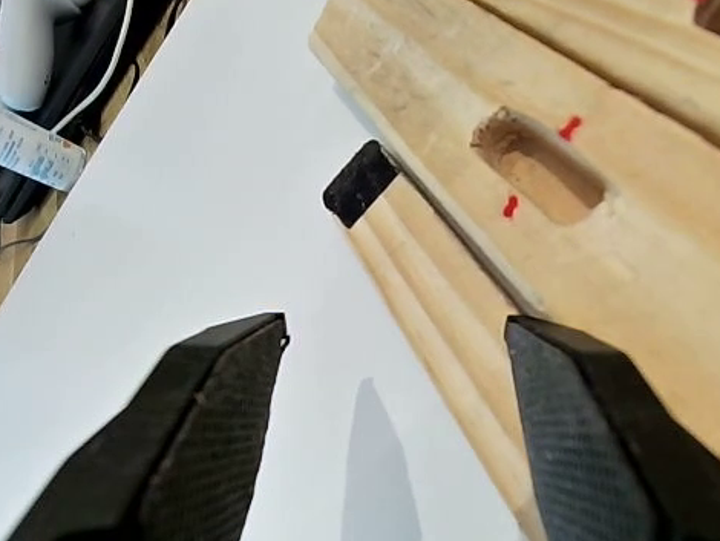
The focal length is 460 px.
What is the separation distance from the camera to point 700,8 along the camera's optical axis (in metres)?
0.086

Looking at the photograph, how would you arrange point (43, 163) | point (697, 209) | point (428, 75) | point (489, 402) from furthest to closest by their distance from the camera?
point (43, 163) > point (428, 75) > point (489, 402) > point (697, 209)

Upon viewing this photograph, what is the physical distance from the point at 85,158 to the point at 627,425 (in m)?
0.420

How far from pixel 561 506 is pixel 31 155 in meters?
0.415

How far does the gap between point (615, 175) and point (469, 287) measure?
0.127 feet

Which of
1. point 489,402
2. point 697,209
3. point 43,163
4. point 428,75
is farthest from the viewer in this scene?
point 43,163

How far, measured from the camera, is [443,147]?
0.120 meters

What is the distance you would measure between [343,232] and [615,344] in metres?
0.092

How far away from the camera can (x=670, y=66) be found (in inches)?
3.38

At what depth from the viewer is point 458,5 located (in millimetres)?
132

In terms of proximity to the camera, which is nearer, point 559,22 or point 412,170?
point 559,22

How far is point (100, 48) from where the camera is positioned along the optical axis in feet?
1.248

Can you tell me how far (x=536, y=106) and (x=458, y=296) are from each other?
46 mm

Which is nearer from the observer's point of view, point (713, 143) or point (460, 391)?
point (713, 143)

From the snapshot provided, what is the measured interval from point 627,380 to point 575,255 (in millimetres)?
30

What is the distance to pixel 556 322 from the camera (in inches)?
3.41

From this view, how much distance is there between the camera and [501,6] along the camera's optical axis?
0.123 m

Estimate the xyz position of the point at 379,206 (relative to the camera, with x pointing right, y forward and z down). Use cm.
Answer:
(0.6, 13.9, -1.9)

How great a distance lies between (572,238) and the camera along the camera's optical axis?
89 millimetres

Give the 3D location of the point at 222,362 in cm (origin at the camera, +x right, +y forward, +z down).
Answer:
(-2.1, 7.3, 1.4)

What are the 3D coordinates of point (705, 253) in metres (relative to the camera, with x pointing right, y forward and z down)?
(0.057, 0.073, -0.003)

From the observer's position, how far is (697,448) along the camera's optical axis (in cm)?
5.4
